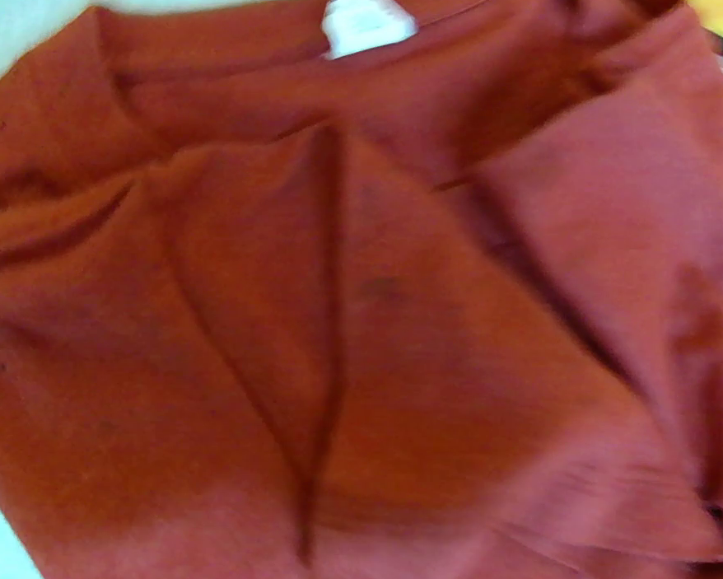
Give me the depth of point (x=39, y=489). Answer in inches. 4
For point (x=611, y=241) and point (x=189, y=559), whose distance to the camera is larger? point (x=611, y=241)
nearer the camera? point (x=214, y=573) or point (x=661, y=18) point (x=214, y=573)
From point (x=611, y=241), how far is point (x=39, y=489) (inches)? 7
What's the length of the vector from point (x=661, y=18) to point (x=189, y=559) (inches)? 9
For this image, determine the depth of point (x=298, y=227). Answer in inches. 6
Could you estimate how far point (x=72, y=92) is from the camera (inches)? 5
